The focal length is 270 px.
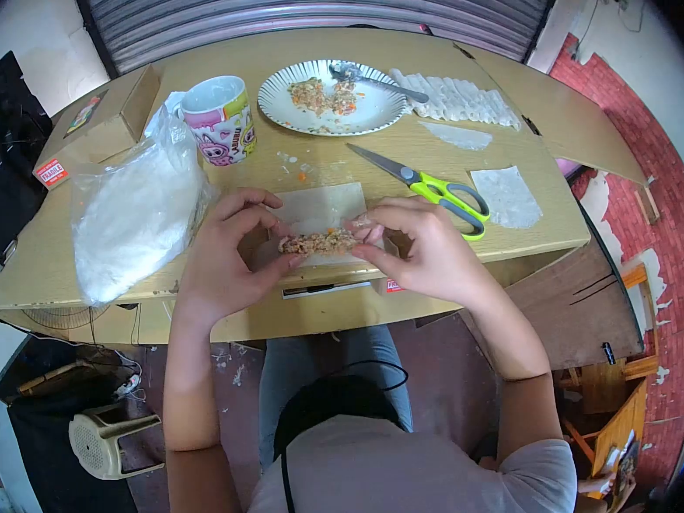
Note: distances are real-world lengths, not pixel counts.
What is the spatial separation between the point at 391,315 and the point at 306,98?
0.58 meters

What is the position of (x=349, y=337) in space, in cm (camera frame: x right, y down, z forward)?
(2.1, 21.9, 70.3)

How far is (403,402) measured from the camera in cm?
55.5

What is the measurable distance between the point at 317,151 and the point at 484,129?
308mm

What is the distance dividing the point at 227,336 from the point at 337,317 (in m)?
0.32

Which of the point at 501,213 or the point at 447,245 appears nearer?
the point at 447,245

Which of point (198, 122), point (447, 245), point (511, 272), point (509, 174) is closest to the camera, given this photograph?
point (447, 245)

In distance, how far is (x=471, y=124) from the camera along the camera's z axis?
388 mm

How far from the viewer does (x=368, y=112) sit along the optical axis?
37.1 centimetres

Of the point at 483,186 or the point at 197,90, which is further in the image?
the point at 483,186

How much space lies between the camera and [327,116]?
14.02 inches

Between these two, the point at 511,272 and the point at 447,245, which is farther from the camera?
the point at 511,272

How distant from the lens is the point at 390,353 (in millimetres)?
666

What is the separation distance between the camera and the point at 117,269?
22.5 cm

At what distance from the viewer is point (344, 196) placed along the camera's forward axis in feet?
0.99

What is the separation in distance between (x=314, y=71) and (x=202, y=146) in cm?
24.3

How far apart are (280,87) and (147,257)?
0.32 meters

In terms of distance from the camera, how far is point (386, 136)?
356mm

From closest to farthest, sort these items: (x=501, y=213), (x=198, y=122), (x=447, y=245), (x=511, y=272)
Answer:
(x=447, y=245) < (x=198, y=122) < (x=501, y=213) < (x=511, y=272)

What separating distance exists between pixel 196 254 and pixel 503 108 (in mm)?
579

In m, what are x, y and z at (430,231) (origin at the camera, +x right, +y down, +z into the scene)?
(0.072, -0.020, 0.209)

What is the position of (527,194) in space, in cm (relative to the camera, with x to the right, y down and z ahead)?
(29.5, -9.8, 34.2)

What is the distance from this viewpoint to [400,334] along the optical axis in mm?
1160
